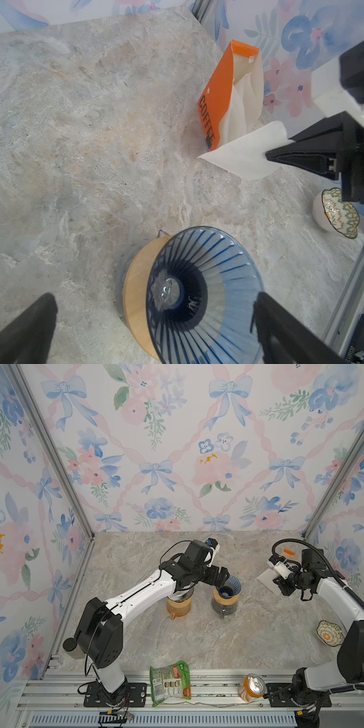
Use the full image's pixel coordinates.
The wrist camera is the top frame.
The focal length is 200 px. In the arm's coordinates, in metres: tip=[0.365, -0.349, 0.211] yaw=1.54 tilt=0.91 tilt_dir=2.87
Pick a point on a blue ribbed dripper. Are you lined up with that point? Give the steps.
Blue ribbed dripper: at (202, 283)
Going straight down, the gripper lands at: (121, 293)
Gap right in the image ≈ 0.077 m
Gap up in the image ≈ 0.006 m
Image right, in the arm's axes = (cos(yaw), sin(yaw)) = (cos(1.54), sin(1.54)) = (0.031, 1.000)
Image up, in the arm's axes = (-sin(yaw), cos(yaw)) = (-1.000, 0.031)
Move = gap right × image right + gap up × image up = 0.077 × (0.031, 1.000) + 0.006 × (-1.000, 0.031) = (-0.004, 0.077) m
Goal = tip + move = (0.365, -0.349) + (-0.004, 0.077) = (0.361, -0.272) m
Distance to move = √((-0.004)² + 0.077²) = 0.077 m
Lined up (within 0.02 m)? 0.077 ≥ 0.02, so no
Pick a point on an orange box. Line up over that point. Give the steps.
Orange box: at (216, 101)
Going straight down, the gripper lands at: (121, 293)
Gap right in the image ≈ 0.159 m
Gap up in the image ≈ 0.287 m
Image right, in the arm's axes = (cos(yaw), sin(yaw)) = (cos(1.54), sin(1.54)) = (0.031, 1.000)
Image up, in the arm's axes = (-sin(yaw), cos(yaw)) = (-1.000, 0.031)
Move = gap right × image right + gap up × image up = 0.159 × (0.031, 1.000) + 0.287 × (-1.000, 0.031) = (-0.282, 0.168) m
Goal = tip + move = (0.365, -0.349) + (-0.282, 0.168) = (0.083, -0.181) m
Distance to move = √((-0.282)² + 0.168²) = 0.328 m
Lined up before moving (within 0.02 m)? 0.328 ≥ 0.02, so no
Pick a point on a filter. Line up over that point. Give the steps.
Filter: at (237, 154)
Going straight down, the gripper lands at: (121, 293)
Gap right in the image ≈ 0.156 m
Gap up in the image ≈ 0.163 m
Image right, in the arm's axes = (cos(yaw), sin(yaw)) = (cos(1.54), sin(1.54)) = (0.031, 1.000)
Image up, in the arm's axes = (-sin(yaw), cos(yaw)) = (-1.000, 0.031)
Move = gap right × image right + gap up × image up = 0.156 × (0.031, 1.000) + 0.163 × (-1.000, 0.031) = (-0.158, 0.161) m
Goal = tip + move = (0.365, -0.349) + (-0.158, 0.161) = (0.207, -0.188) m
Distance to move = √((-0.158)² + 0.161²) = 0.226 m
Lined up before moving (within 0.02 m)? 0.226 ≥ 0.02, so no
